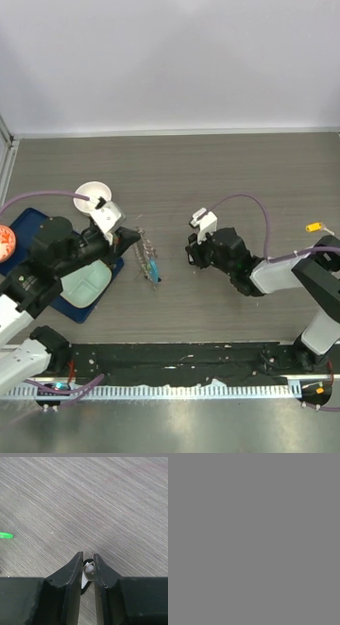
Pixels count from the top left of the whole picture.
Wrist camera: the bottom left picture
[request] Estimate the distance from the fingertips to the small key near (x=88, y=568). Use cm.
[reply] 2.5
